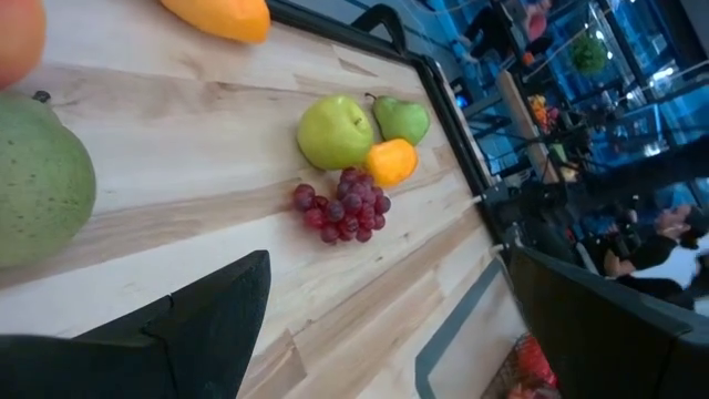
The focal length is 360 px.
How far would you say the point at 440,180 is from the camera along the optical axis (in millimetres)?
640

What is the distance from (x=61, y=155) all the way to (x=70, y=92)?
0.10 metres

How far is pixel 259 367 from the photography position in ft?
0.84

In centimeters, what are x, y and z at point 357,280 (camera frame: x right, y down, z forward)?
(-0.1, 7.9, 36.9)

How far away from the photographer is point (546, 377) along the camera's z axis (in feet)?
1.73

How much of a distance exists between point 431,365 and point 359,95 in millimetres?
369

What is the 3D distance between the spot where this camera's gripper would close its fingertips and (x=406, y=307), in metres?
0.33

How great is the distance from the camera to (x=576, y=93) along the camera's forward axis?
357.2 centimetres

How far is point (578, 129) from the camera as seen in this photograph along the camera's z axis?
1964 millimetres

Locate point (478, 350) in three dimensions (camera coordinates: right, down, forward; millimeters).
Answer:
(171, 210, 508)

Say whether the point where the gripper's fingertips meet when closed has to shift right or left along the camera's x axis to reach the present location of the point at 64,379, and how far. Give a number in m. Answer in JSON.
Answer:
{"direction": "left", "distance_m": 0.044}

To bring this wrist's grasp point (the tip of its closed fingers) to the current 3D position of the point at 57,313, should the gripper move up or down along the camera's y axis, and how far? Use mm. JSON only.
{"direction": "down", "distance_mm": 37}

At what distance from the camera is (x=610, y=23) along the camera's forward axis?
12.195ft

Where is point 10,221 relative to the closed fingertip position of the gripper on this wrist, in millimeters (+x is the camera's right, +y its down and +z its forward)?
(-148, -12, 32)

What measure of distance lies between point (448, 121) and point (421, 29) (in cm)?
330.5

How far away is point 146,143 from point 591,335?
0.903 feet

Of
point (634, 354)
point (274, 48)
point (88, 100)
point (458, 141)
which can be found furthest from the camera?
point (458, 141)

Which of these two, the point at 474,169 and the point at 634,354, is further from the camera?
the point at 474,169

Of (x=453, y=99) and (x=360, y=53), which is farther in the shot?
(x=453, y=99)

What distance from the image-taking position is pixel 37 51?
18.3 cm

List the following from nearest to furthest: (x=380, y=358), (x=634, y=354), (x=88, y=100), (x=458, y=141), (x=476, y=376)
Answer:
(x=634, y=354), (x=88, y=100), (x=380, y=358), (x=476, y=376), (x=458, y=141)

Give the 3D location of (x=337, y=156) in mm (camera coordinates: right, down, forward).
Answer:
(-21, -47, 364)

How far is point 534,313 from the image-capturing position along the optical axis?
3.69 inches

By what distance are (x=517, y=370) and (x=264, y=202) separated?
1.589ft

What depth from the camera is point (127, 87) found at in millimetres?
256

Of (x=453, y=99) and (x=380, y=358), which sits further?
(x=453, y=99)

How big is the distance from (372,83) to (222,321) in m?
0.54
